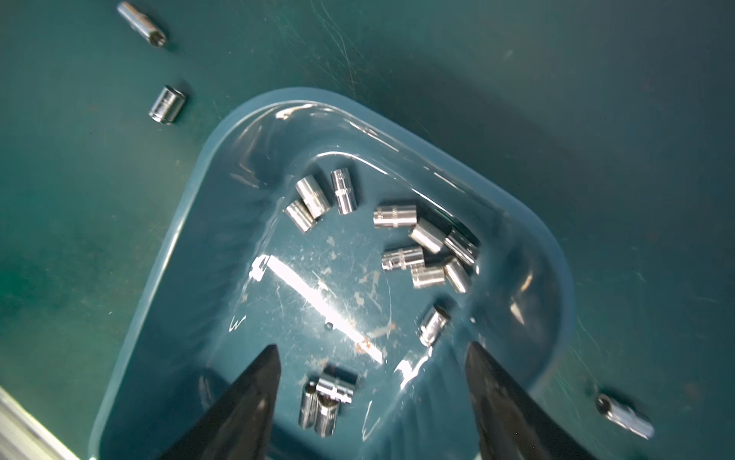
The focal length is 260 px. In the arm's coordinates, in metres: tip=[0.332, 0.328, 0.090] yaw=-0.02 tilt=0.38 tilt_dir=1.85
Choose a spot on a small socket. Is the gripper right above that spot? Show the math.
Small socket: pixel (307, 187)
Spot straight below the gripper: (380, 294)
Offset right in the image: about -0.045 m
Offset up in the image: about 0.064 m
Image right, in the arm's axes = (cos(yaw), sin(yaw)) = (cos(-0.02), sin(-0.02)) = (1.000, -0.020)
Image up, in the arm's axes = (-sin(yaw), cos(yaw)) = (0.020, 1.000)
Move = offset right * image right + offset up * image up = -0.045 * (1.000, -0.020) + 0.064 * (0.020, 1.000) = (-0.044, 0.065) m
Goal = tip + move = (0.332, 0.328) + (-0.044, 0.065) = (0.288, 0.393) m
Distance to move = sqrt((-0.044)^2 + 0.065^2) = 0.078 m
Lined up (within 0.02 m)? 0.078 >= 0.02, so no
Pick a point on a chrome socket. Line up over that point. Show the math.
Chrome socket: pixel (389, 216)
Spot straight below the gripper: (380, 294)
Offset right in the image: about 0.005 m
Offset up in the image: about 0.048 m
Image right, in the arm's axes = (cos(yaw), sin(yaw)) = (cos(-0.02), sin(-0.02)) = (1.000, -0.020)
Image up, in the arm's axes = (-sin(yaw), cos(yaw)) = (0.020, 1.000)
Move = offset right * image right + offset up * image up = 0.005 * (1.000, -0.020) + 0.048 * (0.020, 1.000) = (0.006, 0.048) m
Goal = tip + move = (0.332, 0.328) + (0.006, 0.048) = (0.338, 0.376) m
Distance to move = sqrt(0.006^2 + 0.048^2) = 0.048 m
Lined up already (within 0.02 m)? 0.048 >= 0.02, so no
